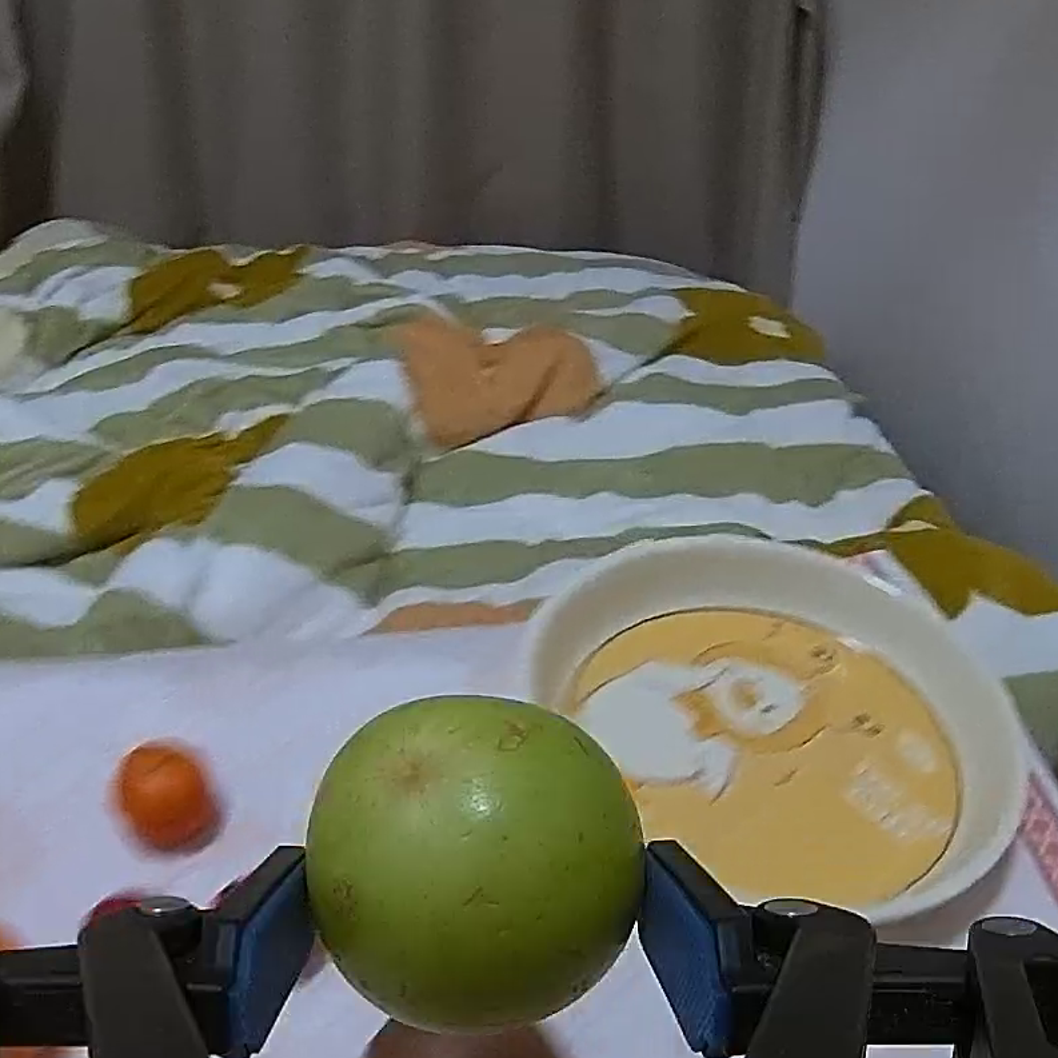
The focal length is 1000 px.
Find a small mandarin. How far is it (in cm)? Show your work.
Location: (167, 794)
Endpoints: (139, 745), (190, 846)
Size in the image = √((190 - 139)² + (846 - 745)²) = 113 px
Physical size ≈ 3.9 cm
Distance from the camera = focal length × physical size / size in the image = 1000 × 3.9 / 113 = 34.5 cm
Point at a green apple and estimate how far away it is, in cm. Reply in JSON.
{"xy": [474, 861], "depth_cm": 12.4}
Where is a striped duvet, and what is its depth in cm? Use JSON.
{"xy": [218, 460], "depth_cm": 82.7}
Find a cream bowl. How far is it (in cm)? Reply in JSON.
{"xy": [991, 727], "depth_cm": 36.3}
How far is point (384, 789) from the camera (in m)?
0.13
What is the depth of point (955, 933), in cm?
32.3
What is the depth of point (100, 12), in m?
1.08
